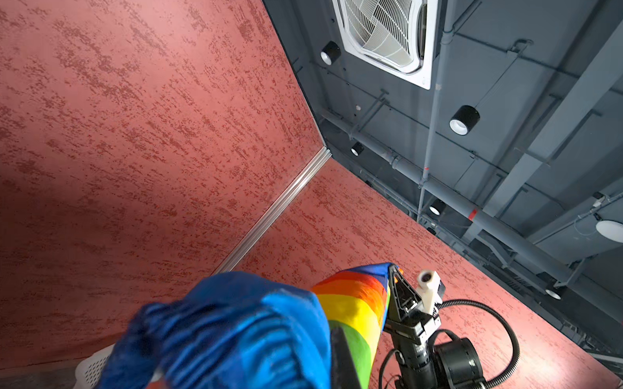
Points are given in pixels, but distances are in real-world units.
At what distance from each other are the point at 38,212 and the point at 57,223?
0.038m

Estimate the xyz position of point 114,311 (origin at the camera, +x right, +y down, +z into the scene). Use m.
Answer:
(-0.544, 0.302, 0.770)

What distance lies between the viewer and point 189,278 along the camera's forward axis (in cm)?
92.1

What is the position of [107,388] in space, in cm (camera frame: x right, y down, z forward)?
(-6.5, 5.8, 8.9)

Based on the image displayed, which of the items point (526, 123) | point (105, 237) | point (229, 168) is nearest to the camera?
point (105, 237)

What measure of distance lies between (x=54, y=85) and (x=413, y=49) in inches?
76.74

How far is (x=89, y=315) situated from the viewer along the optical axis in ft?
2.359

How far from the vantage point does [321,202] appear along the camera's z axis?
99.6 cm

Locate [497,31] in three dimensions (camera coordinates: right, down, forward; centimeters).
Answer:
(153.5, -125.0, 207.6)

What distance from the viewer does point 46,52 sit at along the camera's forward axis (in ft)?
1.303

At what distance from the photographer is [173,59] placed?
0.506 metres

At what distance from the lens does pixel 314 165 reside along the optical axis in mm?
1033

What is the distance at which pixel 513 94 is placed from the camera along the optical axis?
2.378m

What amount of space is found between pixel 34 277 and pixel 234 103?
20.67 inches

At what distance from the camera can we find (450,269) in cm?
77.8

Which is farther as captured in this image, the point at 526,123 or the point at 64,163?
the point at 526,123

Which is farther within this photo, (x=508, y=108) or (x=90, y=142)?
(x=508, y=108)

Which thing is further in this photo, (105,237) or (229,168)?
(229,168)

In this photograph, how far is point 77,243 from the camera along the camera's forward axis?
58.7 centimetres

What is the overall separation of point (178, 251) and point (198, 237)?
0.066m

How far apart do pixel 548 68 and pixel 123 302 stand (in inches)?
116.57

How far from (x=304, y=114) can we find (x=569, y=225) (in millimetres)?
2832

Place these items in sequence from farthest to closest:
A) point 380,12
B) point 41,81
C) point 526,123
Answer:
point 526,123 → point 380,12 → point 41,81
